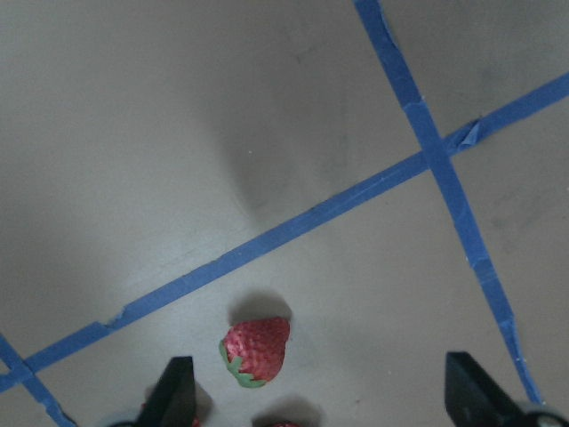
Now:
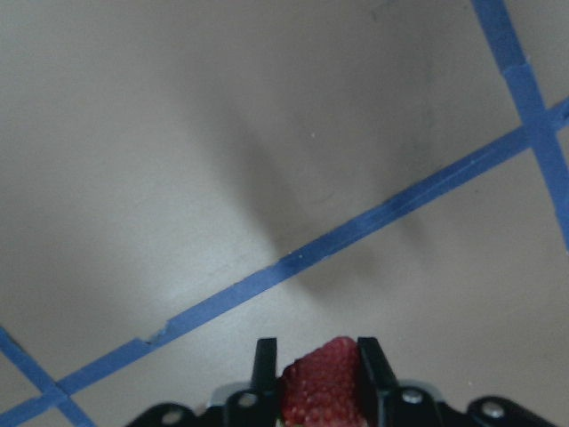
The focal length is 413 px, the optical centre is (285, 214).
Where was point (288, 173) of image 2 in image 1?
[229, 183]
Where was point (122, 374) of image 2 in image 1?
[82, 354]
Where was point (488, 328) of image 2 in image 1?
[401, 323]
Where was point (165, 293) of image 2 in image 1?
[123, 281]
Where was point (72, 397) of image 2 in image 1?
[37, 374]
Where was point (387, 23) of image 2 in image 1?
[309, 65]
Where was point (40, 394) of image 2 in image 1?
[8, 371]
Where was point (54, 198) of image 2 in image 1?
[31, 196]
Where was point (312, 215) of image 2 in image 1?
[249, 219]
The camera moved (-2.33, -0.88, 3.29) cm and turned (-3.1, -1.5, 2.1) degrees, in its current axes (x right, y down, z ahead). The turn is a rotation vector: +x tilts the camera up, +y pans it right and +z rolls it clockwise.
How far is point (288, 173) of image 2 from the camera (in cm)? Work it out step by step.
In image 1: (229, 183)
Lens distortion: small
Corrected for the turn = (229, 183) rotated by (3.1, 1.5, -2.1) degrees = (238, 162)
Shift in x = 238 - 288 = -50 px
Pixels from centre = 238 - 285 = -47 px
Depth = (focal length * move right - pixels from centre * move ahead) / shift = (413 * (-2.33) - (-47) * 3.29) / (-50) = (-962.29 - (-154.63)) / (-50) = -807.66 / (-50) = 16.2 cm
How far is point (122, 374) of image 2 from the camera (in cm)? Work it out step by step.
In image 1: (82, 354)
Lens distortion: small
Corrected for the turn = (82, 354) rotated by (3.1, 1.5, -2.1) degrees = (103, 335)
Shift in y = 335 - 374 = -39 px
Pixels from centre = 335 - 214 = 121 px
Depth = (focal length * move down - pixels from centre * move ahead) / shift = (413 * (-0.88) - 121 * 3.29) / (-39) = (-363.44 - 398.09) / (-39) = -761.53 / (-39) = 19.5 cm
